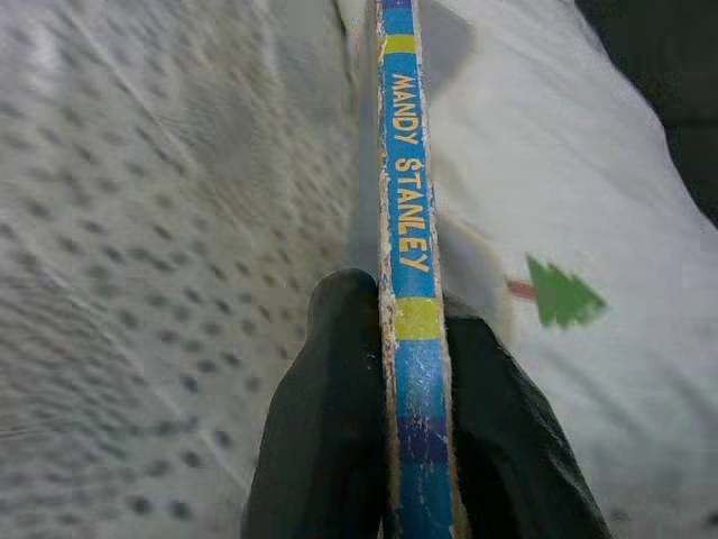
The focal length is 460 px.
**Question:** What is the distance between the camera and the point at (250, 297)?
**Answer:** about 211 mm

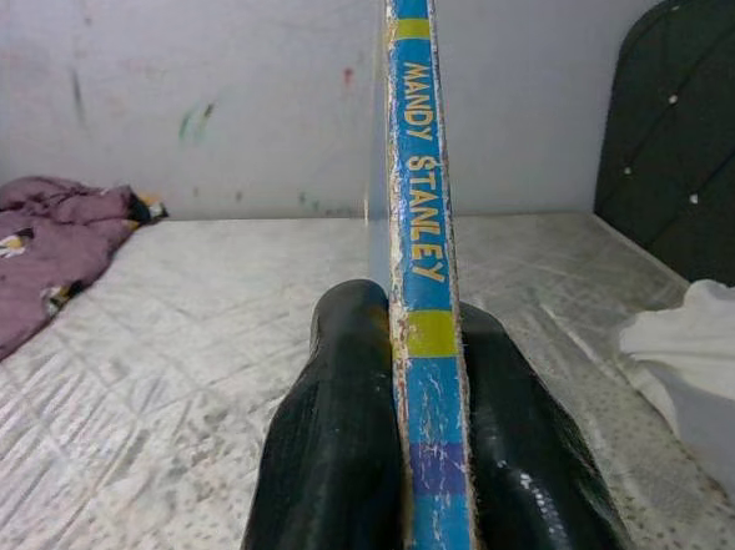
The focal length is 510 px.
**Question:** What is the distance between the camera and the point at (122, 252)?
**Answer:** about 1232 mm

